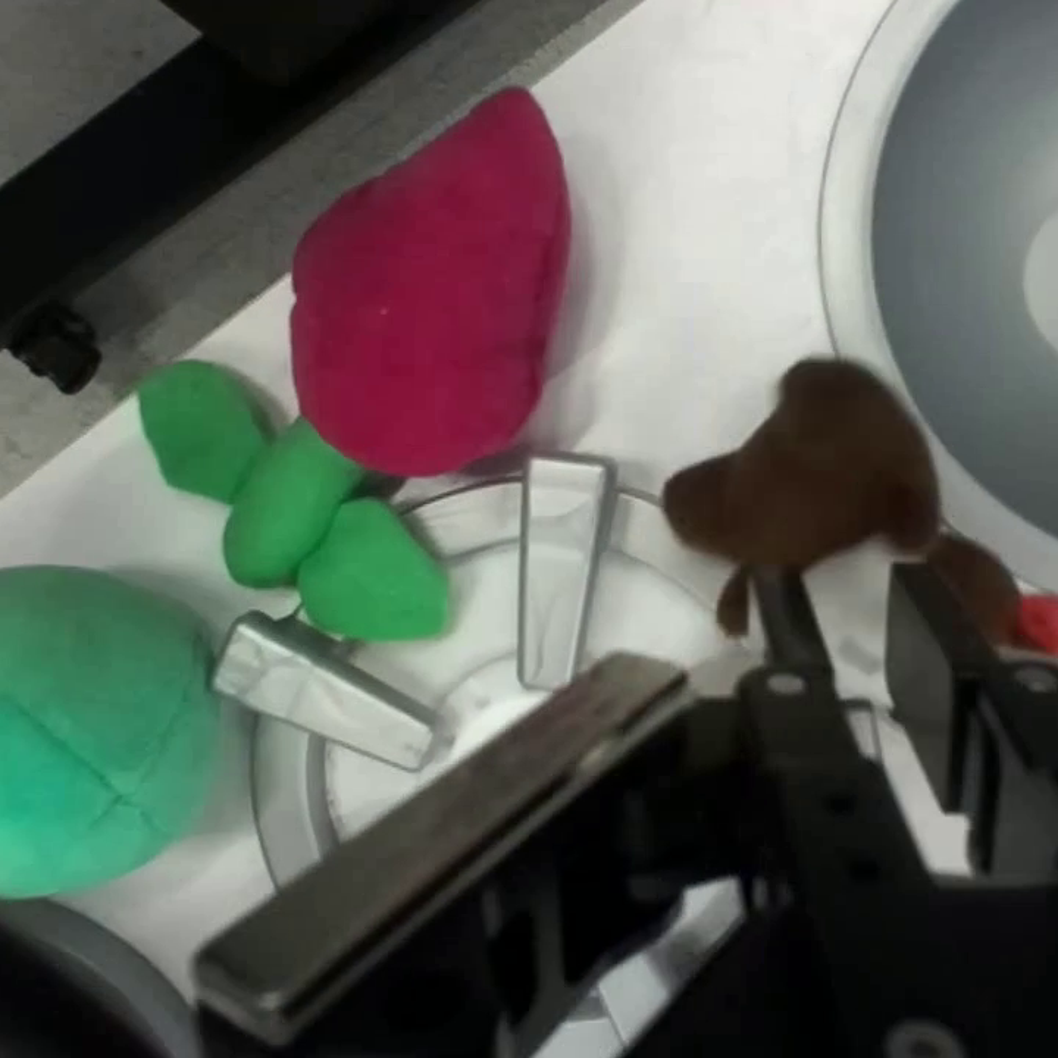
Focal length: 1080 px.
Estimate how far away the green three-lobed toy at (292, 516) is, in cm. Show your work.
Physical span ≈ 8.2 cm
Endpoints: (169, 367), (393, 639)
Span in pixels = √((393 - 169)² + (639 - 367)²) = 352 px
Distance from the camera = focal length × physical span / span in pixels = 1080 × 8.2 / 352 = 25.2 cm
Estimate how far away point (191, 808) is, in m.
0.223
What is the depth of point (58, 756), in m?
0.197
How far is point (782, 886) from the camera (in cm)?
8.8
